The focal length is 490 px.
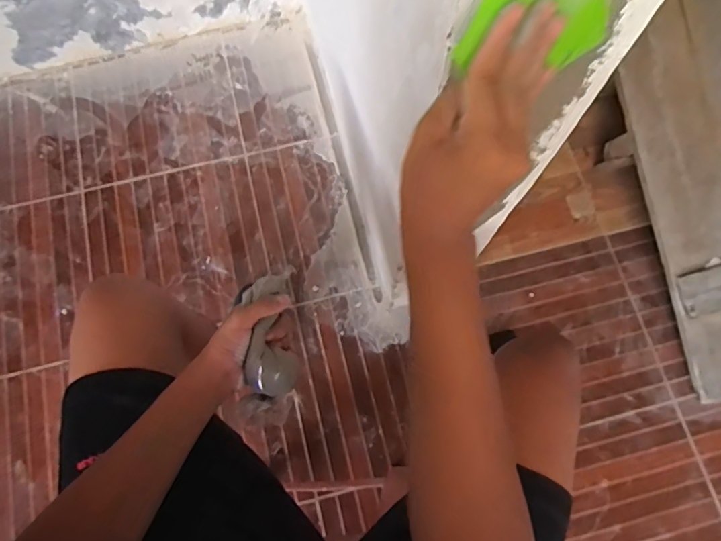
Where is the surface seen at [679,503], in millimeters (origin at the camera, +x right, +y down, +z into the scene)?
(658, 479, 1007)

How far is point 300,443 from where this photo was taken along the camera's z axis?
1.007 meters

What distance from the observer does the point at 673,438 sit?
1.040 meters

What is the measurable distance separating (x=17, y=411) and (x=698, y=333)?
4.757 ft

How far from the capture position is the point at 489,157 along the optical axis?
0.930 ft

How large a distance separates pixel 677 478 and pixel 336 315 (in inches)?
31.14

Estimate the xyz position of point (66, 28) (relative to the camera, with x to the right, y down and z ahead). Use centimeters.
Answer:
(-70.2, -57.7, 116.6)

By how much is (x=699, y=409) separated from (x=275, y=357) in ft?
3.269

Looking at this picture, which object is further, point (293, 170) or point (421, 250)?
point (293, 170)

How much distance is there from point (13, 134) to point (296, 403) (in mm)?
950

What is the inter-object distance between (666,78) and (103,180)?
126.8 centimetres

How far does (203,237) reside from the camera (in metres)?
1.127

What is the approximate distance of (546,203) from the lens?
1.192 metres

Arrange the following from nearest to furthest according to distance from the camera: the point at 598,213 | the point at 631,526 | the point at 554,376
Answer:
1. the point at 554,376
2. the point at 631,526
3. the point at 598,213

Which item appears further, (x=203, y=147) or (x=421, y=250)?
(x=203, y=147)

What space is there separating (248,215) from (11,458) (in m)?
0.698

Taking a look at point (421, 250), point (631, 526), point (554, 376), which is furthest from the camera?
point (631, 526)

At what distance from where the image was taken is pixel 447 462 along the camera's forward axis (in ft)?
1.070

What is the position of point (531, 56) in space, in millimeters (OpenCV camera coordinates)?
(103, -129, 294)

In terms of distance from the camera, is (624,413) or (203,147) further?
(203,147)

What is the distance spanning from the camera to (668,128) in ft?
3.302

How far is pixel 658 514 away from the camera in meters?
1.001

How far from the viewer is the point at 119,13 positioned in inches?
46.32
